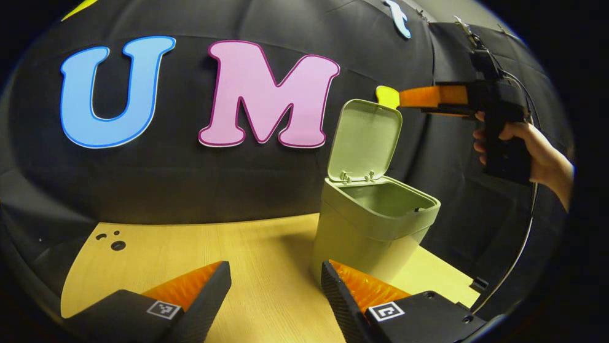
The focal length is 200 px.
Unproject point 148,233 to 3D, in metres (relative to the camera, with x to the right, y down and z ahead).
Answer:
(-0.475, 0.221, 0.438)

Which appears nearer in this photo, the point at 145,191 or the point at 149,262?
the point at 149,262

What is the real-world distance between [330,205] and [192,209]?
40.1cm

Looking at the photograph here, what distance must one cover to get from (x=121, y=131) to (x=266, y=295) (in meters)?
0.538

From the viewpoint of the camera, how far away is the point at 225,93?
0.394 meters

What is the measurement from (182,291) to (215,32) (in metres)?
0.526

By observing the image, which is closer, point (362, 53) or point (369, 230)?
point (369, 230)

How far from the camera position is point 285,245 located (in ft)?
1.790

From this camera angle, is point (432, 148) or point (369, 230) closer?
point (369, 230)

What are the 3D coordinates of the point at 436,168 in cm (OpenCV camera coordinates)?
(66.2, -2.4, 82.5)

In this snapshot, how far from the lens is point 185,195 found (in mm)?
466

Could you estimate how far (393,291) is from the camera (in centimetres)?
9.1

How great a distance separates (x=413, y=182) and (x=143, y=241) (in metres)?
1.174

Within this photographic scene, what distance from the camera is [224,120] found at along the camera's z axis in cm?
42.2

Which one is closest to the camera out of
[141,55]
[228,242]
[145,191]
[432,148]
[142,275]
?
[141,55]

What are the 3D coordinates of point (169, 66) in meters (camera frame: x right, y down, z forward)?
(-0.283, -0.272, 0.297)

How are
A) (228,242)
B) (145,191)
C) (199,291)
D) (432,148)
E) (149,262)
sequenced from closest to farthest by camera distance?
1. (199,291)
2. (149,262)
3. (145,191)
4. (228,242)
5. (432,148)

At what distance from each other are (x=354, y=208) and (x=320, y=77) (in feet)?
1.349

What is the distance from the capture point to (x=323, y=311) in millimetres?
321

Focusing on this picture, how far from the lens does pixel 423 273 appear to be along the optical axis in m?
0.449

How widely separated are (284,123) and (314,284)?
0.472m

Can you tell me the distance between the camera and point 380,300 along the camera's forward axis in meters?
0.083

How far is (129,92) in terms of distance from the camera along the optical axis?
0.266 m
